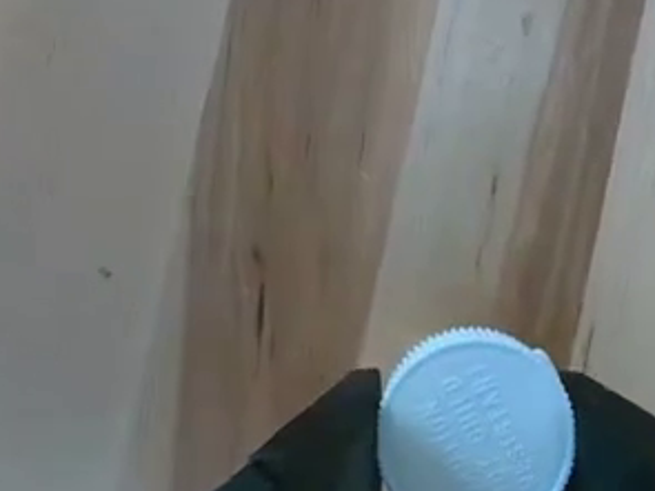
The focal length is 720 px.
the spot at (12, 103) depth (from camera): 0.16 meters
camera range to the spot at (462, 401): 0.09 meters
the white ribbed cap seen at (474, 438) distance from lens: 0.09 meters
lens-to-spot at (101, 107) distance: 0.16 meters
